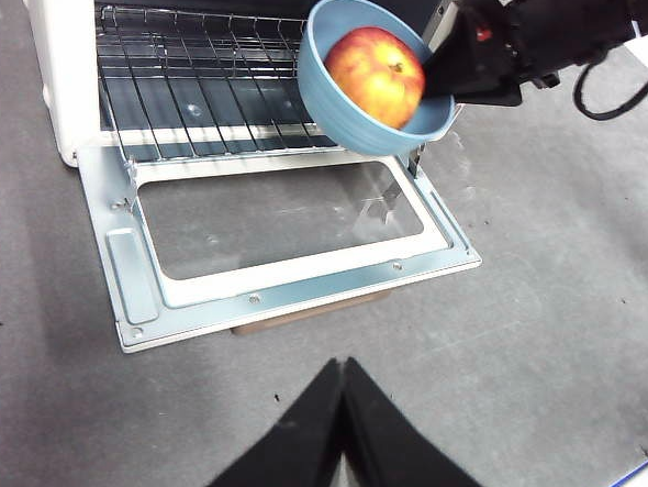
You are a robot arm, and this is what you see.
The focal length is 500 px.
What's the camera depth reading for the spot at pixel (558, 92), in cm? Reply in plain English. -> 75 cm.
I'd like the distance from the camera to the spot at pixel (574, 280). Report lengths in cm. Reply in plain English. -> Somewhere near 52 cm.
Say how far the spot at pixel (506, 335) is from the spot at pixel (574, 280). Report lengths in cm. Reply in plain English. -> Straight line: 13 cm.
i need the depth for the spot at pixel (32, 262)
Report lengths in cm. Reply in plain English. -> Looks like 35 cm.
Which sits in front relative to the camera, the spot at pixel (483, 100) or the spot at pixel (506, 335)? Reply in plain English. -> The spot at pixel (483, 100), it seems.
Based on this photo, what's the distance between the spot at pixel (420, 61) and the spot at pixel (483, 100), in cm? Reply in plain English. -> Just about 6 cm.
What's the depth of the spot at pixel (420, 61) in this frame, in cm? Reply in plain English. -> Close to 39 cm.
Is the spot at pixel (454, 231) nearer than 80 cm to the camera or not? Write 1 for yes and 0 for no. -> 1
